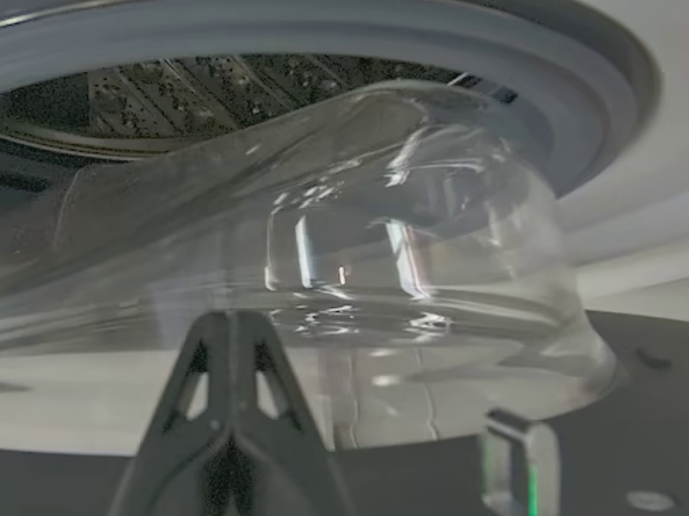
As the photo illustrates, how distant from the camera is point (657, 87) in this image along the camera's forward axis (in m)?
0.24

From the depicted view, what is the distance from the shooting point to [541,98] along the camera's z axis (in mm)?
227

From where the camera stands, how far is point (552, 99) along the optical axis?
23.0 centimetres

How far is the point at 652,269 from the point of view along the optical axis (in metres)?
0.48

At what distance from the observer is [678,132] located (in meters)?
0.28

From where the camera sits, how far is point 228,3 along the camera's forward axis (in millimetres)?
159

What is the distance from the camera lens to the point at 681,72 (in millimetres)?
232

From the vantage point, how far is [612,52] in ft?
0.70

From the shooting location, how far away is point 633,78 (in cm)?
23.1
